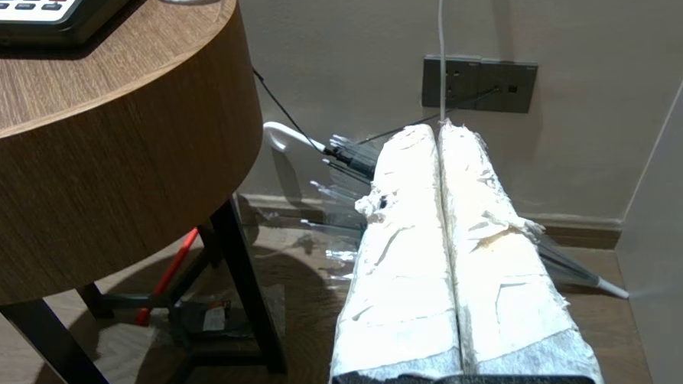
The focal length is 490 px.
Question: the point at (263, 227) or the point at (628, 333) nearer to camera
Answer: point at (628, 333)

Question: I'd like the distance from the camera to the point at (296, 44). (Unit: centimeters) Number only.
Answer: 75

Question: Is it the case that the point at (105, 245) is closer to the camera than the point at (199, 256)? Answer yes or no.
Answer: yes

Question: Where along the depth axis is the point at (51, 207), counting from the camera (centimeters)? Number only.
Answer: 38

Question: need distance the point at (51, 207) to the point at (214, 206)
(Unit: centimeters) Number only.
Answer: 14

Question: Estimate the camera's range to the point at (214, 206). (Unit: centimeters) Number only.
Answer: 48

Question: how far is it the point at (105, 245) to the point at (296, 44)
(Unit: centimeters) Number only.
Answer: 44

